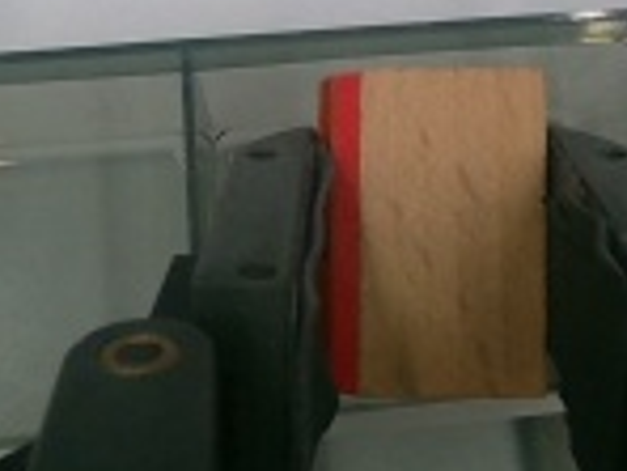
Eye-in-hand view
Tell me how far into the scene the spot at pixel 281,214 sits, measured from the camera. around 8.0 cm
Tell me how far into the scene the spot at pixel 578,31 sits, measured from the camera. around 12.0 cm
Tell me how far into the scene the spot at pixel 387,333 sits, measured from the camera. around 8.4 cm
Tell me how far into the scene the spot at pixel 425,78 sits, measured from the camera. around 8.7 cm
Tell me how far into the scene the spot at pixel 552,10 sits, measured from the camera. around 16.4 cm
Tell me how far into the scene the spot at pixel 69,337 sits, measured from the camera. around 15.1 cm
